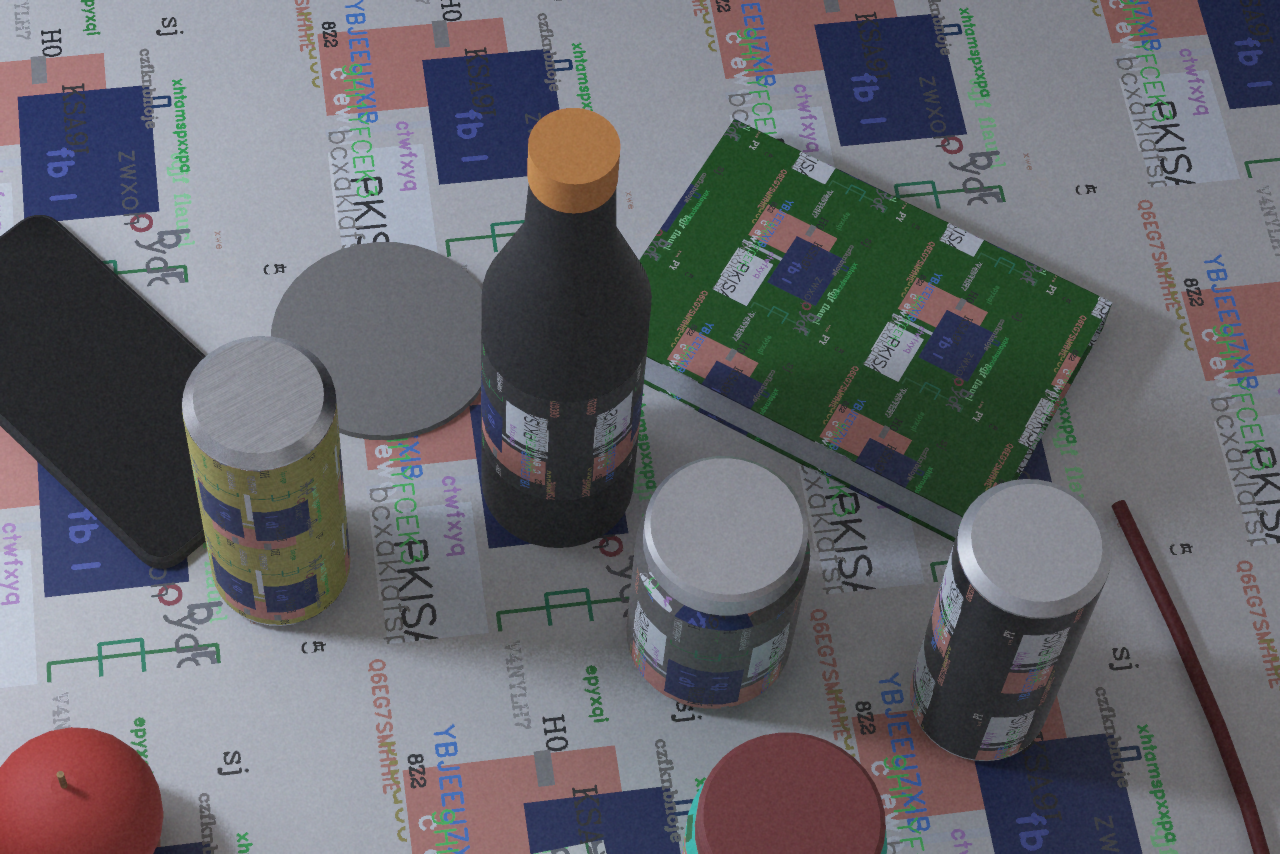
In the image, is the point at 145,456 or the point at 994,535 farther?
the point at 145,456

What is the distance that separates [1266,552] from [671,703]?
0.245 meters

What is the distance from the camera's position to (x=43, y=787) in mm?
1004

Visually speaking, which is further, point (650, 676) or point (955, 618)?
point (650, 676)

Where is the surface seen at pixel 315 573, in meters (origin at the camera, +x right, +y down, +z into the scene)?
(-0.120, 0.054, 1.069)

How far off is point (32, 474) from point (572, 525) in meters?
0.213

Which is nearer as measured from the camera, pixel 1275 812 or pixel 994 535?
pixel 994 535

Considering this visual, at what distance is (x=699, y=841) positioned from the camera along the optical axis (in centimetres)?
94.6

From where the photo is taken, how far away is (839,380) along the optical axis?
114.0cm

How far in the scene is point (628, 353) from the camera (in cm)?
101.2

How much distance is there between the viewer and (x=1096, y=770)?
108.8 centimetres

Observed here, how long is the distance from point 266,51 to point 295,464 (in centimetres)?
29.8

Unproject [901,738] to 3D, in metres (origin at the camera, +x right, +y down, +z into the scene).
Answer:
(0.099, 0.118, 1.091)

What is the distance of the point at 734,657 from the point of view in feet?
3.436

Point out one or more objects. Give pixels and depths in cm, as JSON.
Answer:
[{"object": "jar", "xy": [717, 582], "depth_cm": 101.3}, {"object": "book", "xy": [858, 330], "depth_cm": 115.1}]

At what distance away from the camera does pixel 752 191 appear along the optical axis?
1181 mm

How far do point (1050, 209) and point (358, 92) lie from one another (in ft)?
0.971

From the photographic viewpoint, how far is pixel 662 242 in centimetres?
116.7
